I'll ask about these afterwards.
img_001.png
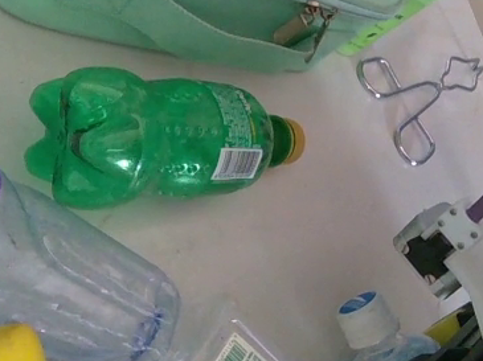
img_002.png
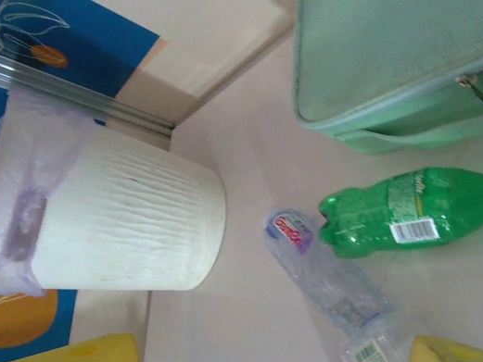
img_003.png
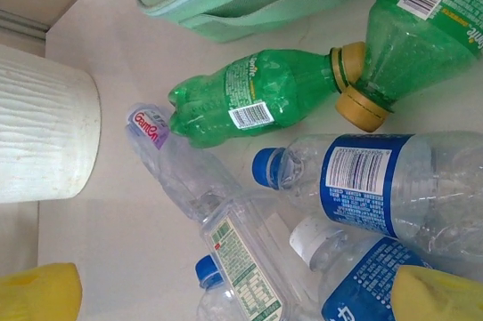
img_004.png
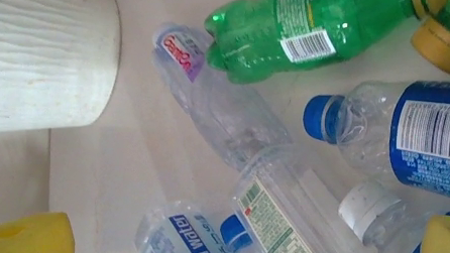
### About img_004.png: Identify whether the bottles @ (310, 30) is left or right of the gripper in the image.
Right.

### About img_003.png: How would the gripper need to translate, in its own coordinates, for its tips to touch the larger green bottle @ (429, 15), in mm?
Right: 91 mm, up: 58 mm and forward: 108 mm.

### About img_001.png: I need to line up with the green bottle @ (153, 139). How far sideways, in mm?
Left: 62 mm.

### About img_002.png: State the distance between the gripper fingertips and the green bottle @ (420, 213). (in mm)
196 mm.

